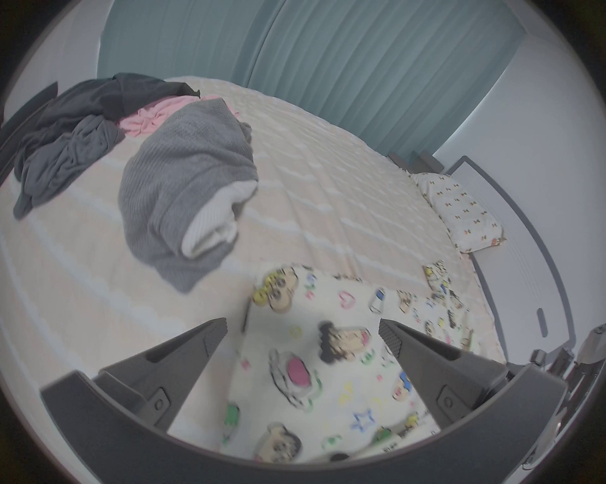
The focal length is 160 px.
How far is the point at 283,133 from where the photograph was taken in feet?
1.395

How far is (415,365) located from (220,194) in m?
0.175

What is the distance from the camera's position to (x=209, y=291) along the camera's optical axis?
139 mm

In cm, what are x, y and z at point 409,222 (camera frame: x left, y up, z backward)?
(-33.4, 6.0, -45.3)

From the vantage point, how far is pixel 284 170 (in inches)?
11.98

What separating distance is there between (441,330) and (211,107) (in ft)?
1.796

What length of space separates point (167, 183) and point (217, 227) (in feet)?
0.188

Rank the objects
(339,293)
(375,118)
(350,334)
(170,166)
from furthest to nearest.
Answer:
1. (375,118)
2. (339,293)
3. (350,334)
4. (170,166)

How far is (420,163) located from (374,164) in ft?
3.131

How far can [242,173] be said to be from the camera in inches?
7.28

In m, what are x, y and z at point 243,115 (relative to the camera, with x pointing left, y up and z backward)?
(0.180, 0.392, -0.411)

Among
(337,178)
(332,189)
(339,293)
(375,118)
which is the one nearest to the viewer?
(339,293)

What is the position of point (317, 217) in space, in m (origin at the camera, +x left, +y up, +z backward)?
(-0.024, 0.039, -0.261)

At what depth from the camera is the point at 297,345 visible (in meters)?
0.137

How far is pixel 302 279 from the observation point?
0.175 m

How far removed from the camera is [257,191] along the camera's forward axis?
239 millimetres

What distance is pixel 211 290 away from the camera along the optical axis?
0.459 ft

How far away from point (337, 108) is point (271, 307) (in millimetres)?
1416

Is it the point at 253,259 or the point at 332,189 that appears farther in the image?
the point at 332,189

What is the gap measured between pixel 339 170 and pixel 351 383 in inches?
18.12

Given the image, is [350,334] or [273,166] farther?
[273,166]

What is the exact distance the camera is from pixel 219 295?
0.140 metres

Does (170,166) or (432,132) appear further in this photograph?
(432,132)
